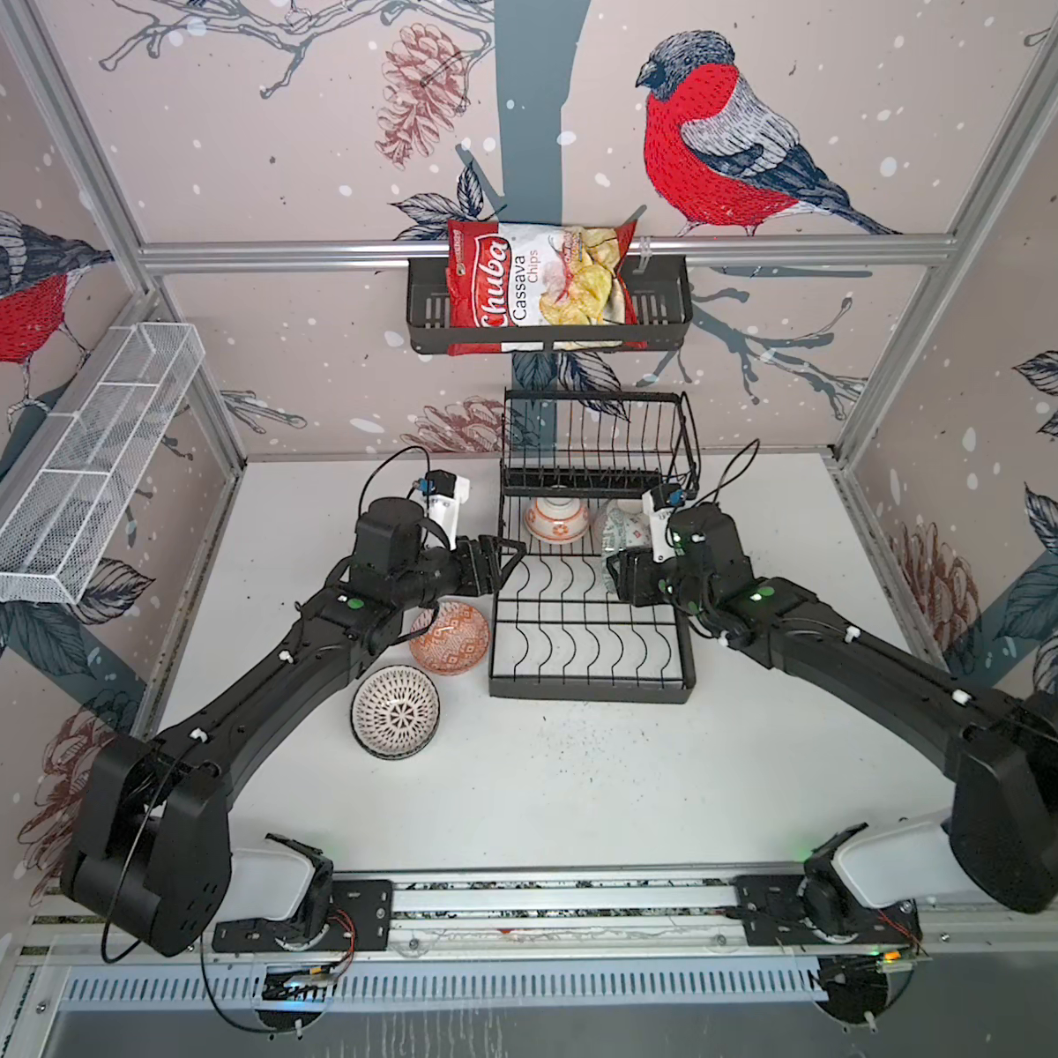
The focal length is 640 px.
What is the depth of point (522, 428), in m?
1.226
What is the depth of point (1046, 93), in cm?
77.9
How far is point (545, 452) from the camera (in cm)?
119.3
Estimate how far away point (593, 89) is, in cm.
81.8
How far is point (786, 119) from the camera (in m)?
0.842
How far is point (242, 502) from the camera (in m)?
1.181
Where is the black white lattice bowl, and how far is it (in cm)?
(394, 711), 86.6 cm
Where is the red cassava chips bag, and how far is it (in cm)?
(500, 275), 88.2 cm
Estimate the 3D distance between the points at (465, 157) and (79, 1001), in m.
1.117
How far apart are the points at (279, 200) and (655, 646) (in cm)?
84.4
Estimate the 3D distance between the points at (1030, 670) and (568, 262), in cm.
81.3
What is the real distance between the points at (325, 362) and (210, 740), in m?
0.796
